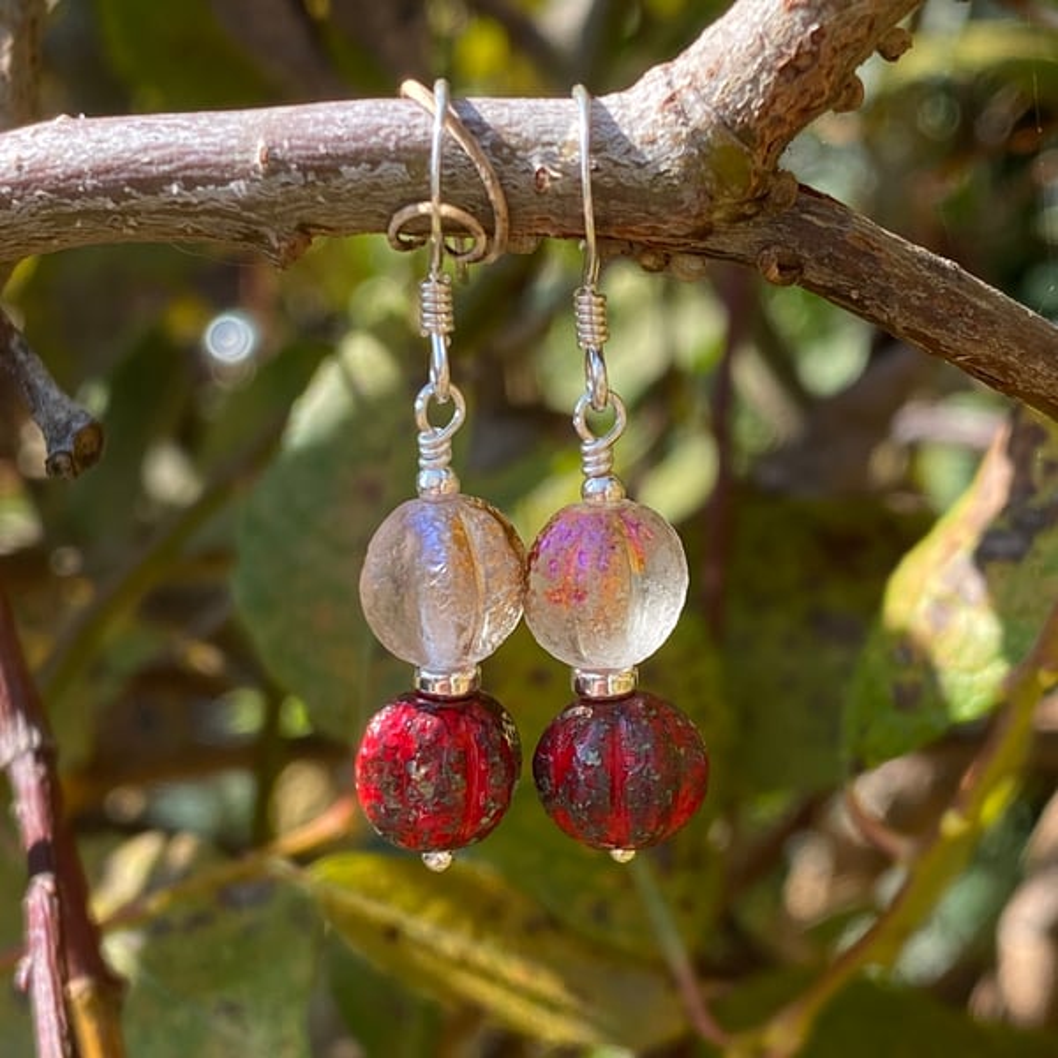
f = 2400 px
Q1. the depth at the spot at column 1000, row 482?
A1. 0.139 metres or so.

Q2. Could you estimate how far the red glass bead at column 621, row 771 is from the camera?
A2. Somewhere near 0.119 metres.

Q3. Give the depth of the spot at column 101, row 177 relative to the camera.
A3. Depth: 0.109 metres.

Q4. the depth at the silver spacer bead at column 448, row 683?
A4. About 0.122 metres.

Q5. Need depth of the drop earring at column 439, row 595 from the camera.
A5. That's 0.121 metres.

